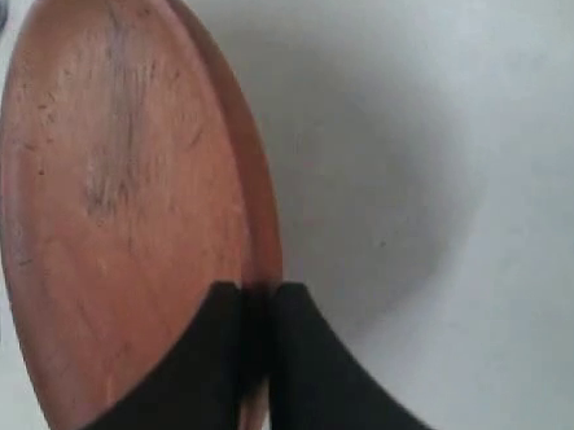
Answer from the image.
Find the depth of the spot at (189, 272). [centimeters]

15.3

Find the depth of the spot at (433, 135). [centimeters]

17.6

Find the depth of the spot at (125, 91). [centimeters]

16.1

